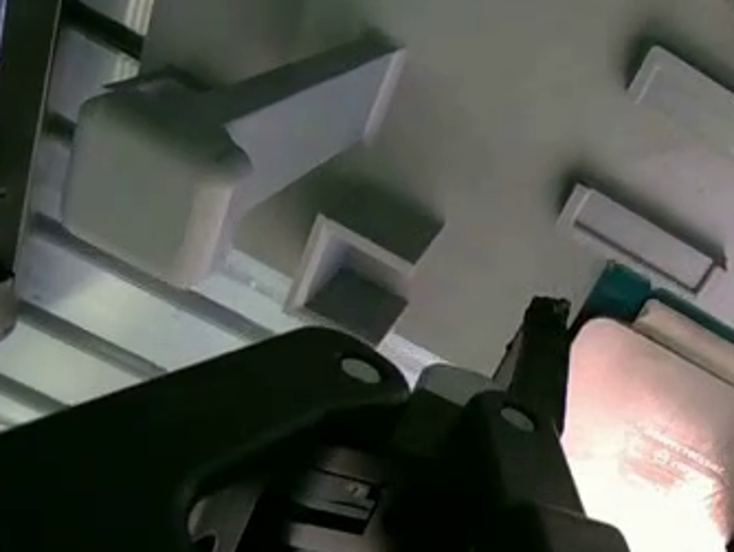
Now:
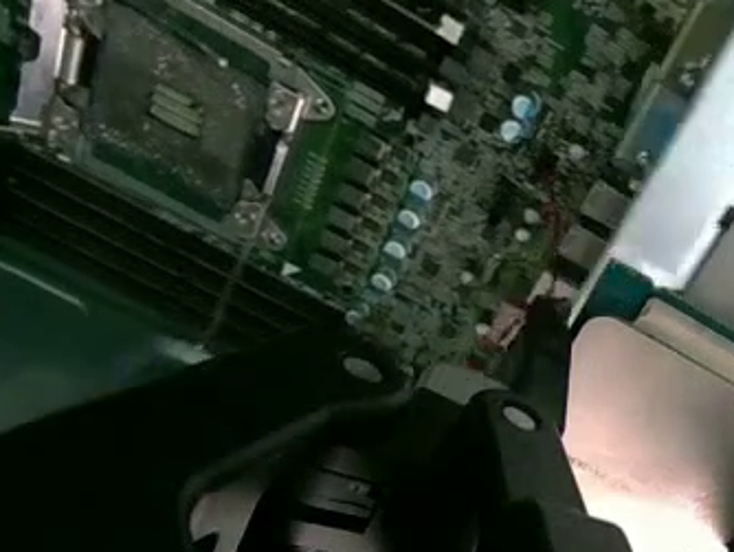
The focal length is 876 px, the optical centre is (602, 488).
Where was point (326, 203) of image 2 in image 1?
out of view
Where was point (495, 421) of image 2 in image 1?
on the gripper
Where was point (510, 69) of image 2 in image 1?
out of view
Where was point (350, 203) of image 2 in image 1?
out of view
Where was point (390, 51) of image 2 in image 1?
out of view
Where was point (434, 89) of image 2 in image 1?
out of view
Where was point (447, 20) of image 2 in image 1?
out of view
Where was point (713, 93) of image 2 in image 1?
out of view
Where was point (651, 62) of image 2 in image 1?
out of view
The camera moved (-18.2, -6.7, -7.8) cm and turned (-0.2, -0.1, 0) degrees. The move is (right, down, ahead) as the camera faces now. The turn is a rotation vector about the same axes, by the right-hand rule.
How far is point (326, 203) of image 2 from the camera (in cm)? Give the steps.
Match in image 1: out of view, so can't triangulate
Estimated depth ≈ 33.2 cm
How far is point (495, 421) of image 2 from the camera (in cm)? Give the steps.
Match in image 1: it moves with the camera, so can't triangulate
Estimated depth ≈ 10.5 cm
